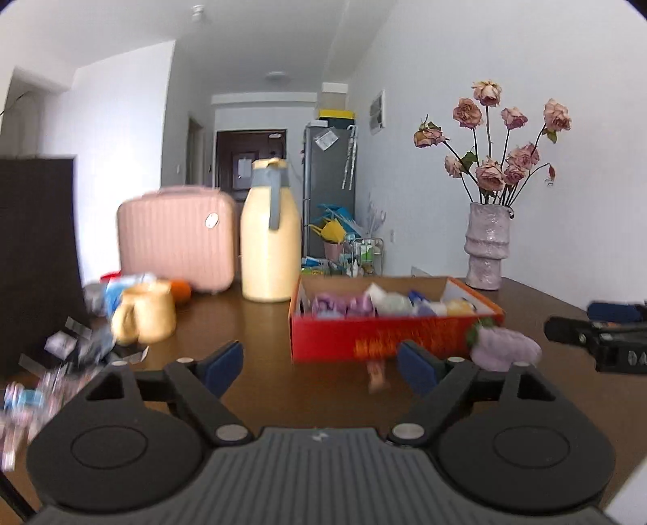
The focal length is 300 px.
The estimated length of the tall yellow jug is 31.0 centimeters.
The real width of the tall yellow jug is roughly 13.4 centimeters.
The camera is separated from the pink case by 63.5 centimeters.
From the viewpoint of this photo, the box at <351, 338> is 39.9 centimeters away.
